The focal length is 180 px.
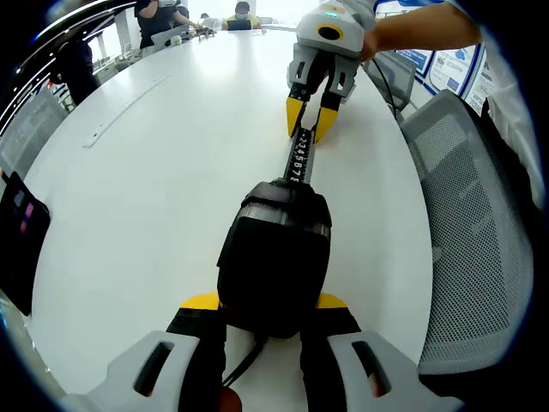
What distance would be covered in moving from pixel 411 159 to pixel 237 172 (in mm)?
288

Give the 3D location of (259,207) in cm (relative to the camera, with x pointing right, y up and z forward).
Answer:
(-0.4, 0.0, 7.1)

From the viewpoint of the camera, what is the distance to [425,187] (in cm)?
21.9

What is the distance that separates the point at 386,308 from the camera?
0.431ft

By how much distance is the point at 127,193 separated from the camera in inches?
6.76

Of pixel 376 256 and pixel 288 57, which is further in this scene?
pixel 288 57

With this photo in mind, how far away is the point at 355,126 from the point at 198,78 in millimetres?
366

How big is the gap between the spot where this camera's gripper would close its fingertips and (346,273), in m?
0.07

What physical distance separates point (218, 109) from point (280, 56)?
422 mm

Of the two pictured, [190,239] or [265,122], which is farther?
[265,122]

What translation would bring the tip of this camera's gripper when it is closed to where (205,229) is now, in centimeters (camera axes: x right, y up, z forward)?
(-6.3, 3.8, 4.5)

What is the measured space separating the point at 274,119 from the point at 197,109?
13.3 cm

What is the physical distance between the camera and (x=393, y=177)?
20.9 cm

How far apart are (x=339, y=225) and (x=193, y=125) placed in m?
0.24

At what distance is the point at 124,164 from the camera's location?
19.3cm

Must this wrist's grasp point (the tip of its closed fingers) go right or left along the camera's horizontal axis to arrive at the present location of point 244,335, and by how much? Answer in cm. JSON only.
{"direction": "left", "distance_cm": 2.4}

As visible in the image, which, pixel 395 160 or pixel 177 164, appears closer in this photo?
pixel 177 164

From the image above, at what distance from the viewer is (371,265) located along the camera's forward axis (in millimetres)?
152

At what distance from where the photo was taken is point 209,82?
1.023 ft

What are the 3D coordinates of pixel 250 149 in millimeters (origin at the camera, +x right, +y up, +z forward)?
(-23, 70, 211)

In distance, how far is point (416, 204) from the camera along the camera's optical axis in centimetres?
19.1

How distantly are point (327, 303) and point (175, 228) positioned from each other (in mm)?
146

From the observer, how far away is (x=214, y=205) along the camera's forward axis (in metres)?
0.17

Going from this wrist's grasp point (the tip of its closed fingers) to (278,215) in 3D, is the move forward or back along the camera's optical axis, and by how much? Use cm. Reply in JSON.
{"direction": "back", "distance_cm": 4.7}

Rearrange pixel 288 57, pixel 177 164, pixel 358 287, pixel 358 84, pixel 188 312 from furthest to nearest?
pixel 288 57 → pixel 358 84 → pixel 177 164 → pixel 358 287 → pixel 188 312

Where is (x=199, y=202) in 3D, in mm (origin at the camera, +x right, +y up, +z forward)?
(-70, 6, 173)

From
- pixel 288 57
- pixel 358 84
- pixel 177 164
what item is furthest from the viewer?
pixel 288 57
